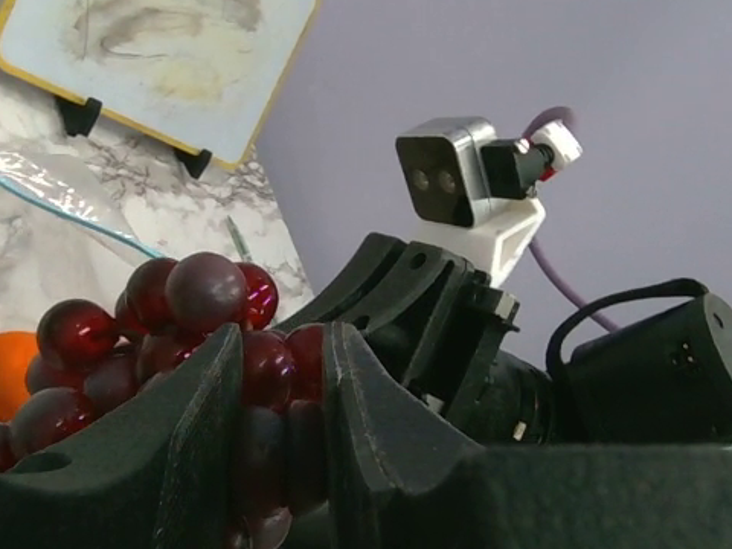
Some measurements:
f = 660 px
**Question:** In terms of depth, which comes first from the camera: the point at [540, 424] or the point at [244, 35]? Reply in plain English.
**Answer:** Closer: the point at [540, 424]

**Question:** the depth at the point at [482, 328]? Roughly is fine. Reply in plain English.
**Answer:** It's about 25 centimeters away.

**Question:** camera to the point at [249, 401] distance pls
Roughly is fine. Reply in plain English.
**Answer:** It's 15 centimeters away.

**Question:** I'm checking: the point at [566, 200] further than 40 centimeters from the camera? Yes or no?
**Answer:** Yes.

